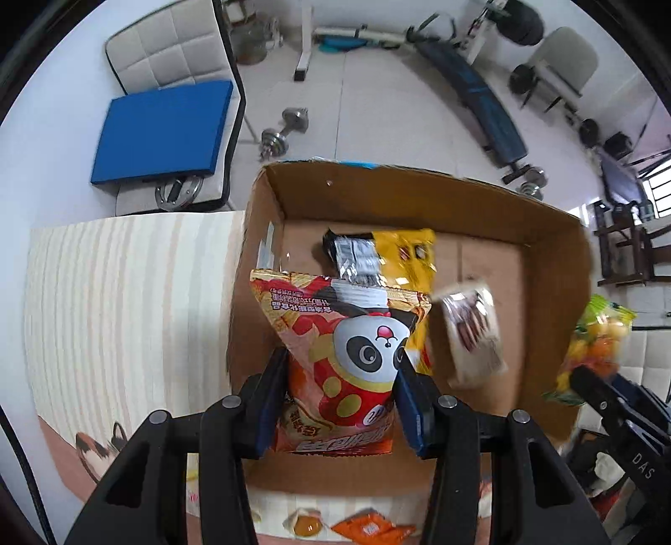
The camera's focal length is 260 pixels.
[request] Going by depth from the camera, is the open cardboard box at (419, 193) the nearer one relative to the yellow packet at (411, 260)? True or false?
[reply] True
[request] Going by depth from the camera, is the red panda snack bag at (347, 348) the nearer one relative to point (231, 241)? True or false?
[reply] True
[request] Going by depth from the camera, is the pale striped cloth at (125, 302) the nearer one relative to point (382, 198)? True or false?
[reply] False
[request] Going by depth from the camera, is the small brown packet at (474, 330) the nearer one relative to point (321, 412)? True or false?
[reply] False
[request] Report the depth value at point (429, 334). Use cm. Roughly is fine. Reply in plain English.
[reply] The distance from the camera to point (429, 334) is 26cm.
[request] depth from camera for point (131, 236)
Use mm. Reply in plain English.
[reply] Point (131, 236) appears at a camera distance of 265mm.
